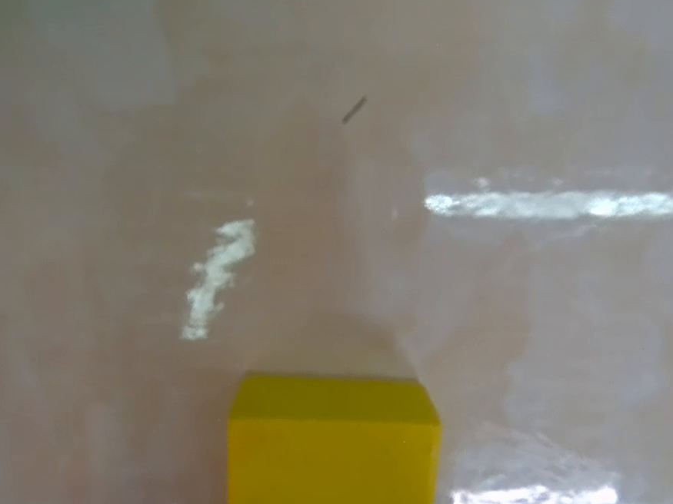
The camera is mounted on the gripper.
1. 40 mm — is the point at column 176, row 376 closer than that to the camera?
No.
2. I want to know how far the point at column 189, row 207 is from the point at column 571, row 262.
61 mm.
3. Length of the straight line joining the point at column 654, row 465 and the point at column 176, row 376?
87 mm.
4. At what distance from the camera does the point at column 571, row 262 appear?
84 mm.
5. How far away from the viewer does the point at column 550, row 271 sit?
84 mm.
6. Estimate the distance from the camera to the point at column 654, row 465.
90 mm.
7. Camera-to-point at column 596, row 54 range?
79 mm.
